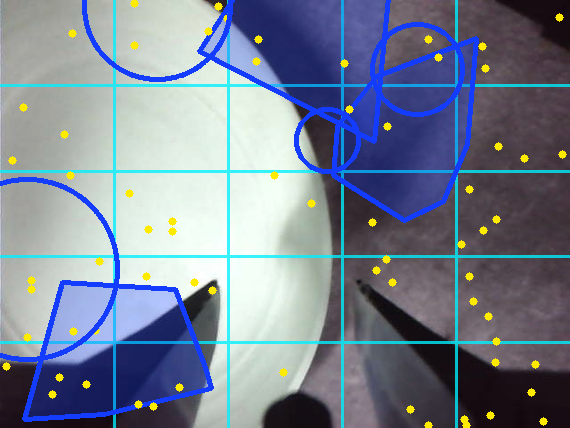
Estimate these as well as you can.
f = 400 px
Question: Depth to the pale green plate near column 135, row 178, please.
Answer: 17.0 centimeters.

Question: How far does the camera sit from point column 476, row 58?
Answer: I'd estimate 13.4 centimeters.

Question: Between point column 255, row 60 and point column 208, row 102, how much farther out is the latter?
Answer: My estimate is 2.0 centimeters.

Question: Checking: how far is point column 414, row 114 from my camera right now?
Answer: 14.1 centimeters.

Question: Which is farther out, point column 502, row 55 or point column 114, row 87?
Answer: My answer is point column 114, row 87.

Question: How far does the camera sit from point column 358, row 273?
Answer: Looks like 15.5 centimeters.

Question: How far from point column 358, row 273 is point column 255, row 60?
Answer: Roughly 8.6 centimeters in a straight line.

